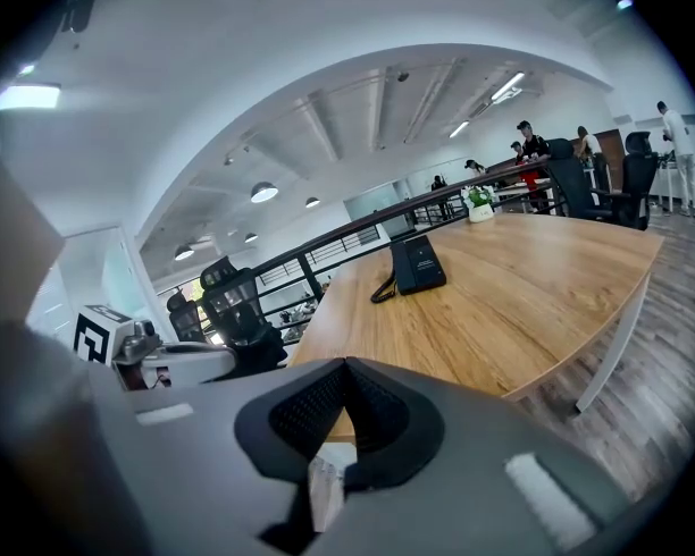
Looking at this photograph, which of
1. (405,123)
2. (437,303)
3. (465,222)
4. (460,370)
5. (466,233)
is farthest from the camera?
(405,123)

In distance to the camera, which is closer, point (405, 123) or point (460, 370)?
point (460, 370)

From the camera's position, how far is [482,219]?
0.732 meters

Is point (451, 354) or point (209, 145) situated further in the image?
point (209, 145)

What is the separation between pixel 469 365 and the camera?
19.2cm

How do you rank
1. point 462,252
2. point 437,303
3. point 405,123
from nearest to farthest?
point 437,303
point 462,252
point 405,123

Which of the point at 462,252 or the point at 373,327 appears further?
the point at 462,252

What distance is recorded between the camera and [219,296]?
112.0cm

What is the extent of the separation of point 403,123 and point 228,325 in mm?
6054

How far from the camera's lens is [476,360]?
19.4cm

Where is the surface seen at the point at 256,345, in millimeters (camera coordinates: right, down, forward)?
(-536, 401, 903)

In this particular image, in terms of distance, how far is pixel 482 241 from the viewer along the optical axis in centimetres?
54.6

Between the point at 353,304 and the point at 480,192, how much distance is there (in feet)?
2.774

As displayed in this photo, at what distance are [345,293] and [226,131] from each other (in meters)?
1.638

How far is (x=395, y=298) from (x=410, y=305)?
63 mm

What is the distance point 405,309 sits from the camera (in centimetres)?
38.7

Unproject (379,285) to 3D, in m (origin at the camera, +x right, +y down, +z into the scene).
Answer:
(0.108, 0.025, 0.568)

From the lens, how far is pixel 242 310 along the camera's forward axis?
113.6cm

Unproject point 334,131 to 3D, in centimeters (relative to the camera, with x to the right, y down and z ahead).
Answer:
(-33.3, -388.3, 367.6)

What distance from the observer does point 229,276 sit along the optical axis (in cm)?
112.5

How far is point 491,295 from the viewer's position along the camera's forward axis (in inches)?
11.40

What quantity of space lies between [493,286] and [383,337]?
10.46 inches

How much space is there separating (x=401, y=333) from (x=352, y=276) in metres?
0.492
